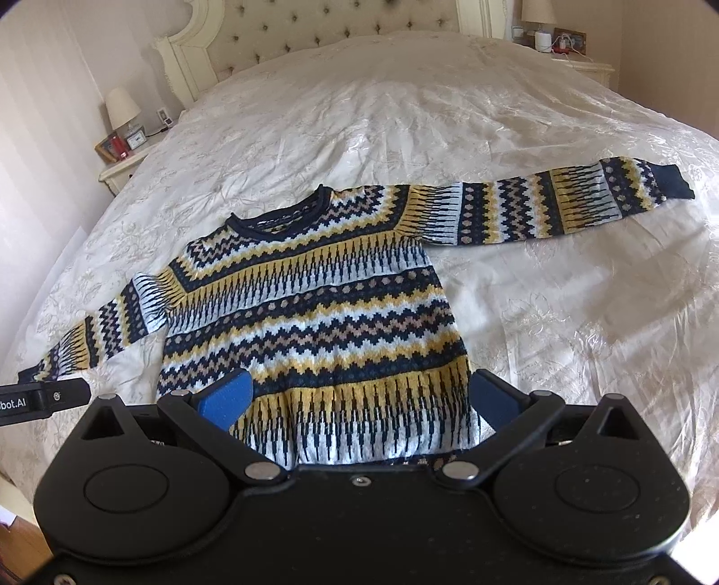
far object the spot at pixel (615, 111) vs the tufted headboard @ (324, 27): The tufted headboard @ (324, 27)
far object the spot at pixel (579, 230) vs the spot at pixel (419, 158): The spot at pixel (419, 158)
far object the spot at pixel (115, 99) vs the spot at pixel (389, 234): The spot at pixel (115, 99)
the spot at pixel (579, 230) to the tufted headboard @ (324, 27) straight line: 63.2 inches
